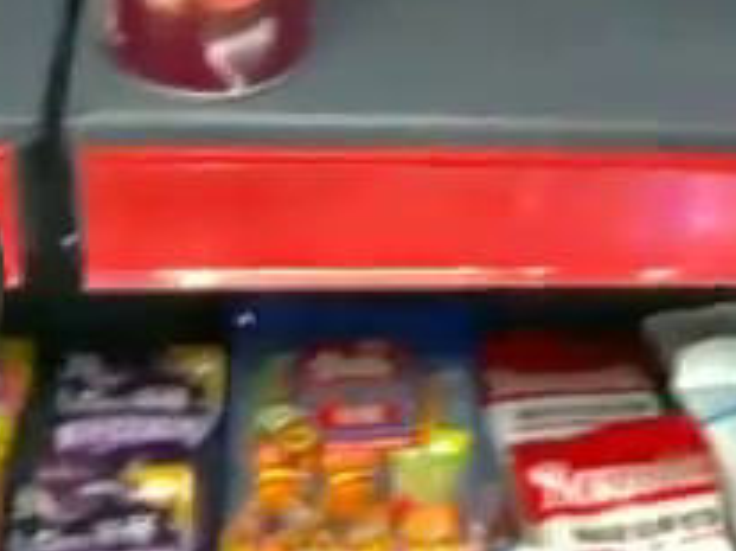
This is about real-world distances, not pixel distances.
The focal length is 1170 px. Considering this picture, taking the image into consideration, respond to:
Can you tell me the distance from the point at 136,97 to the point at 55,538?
16.53 inches

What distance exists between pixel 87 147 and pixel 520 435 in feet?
1.546

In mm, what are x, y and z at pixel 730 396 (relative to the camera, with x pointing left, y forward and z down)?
(-234, 745, 79)

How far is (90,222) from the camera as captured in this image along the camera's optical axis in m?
0.327

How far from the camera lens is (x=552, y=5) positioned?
0.391m

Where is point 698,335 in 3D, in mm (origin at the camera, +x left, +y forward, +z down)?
(-222, 774, 42)

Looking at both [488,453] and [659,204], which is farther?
[488,453]

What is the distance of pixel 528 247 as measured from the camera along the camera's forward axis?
13.46 inches

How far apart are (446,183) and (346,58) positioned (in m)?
0.054

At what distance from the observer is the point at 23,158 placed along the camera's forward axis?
0.323m

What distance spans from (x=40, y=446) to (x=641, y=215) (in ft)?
1.615

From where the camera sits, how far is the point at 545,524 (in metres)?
0.690

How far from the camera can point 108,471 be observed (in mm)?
710

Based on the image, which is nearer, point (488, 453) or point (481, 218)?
point (481, 218)

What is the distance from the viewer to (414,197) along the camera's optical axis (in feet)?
1.097

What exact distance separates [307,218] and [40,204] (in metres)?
0.076

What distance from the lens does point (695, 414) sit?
73.9 cm

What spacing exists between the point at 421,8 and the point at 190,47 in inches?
3.54

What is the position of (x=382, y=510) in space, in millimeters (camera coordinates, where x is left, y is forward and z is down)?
(-9, 688, 141)

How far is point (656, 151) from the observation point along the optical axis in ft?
1.130
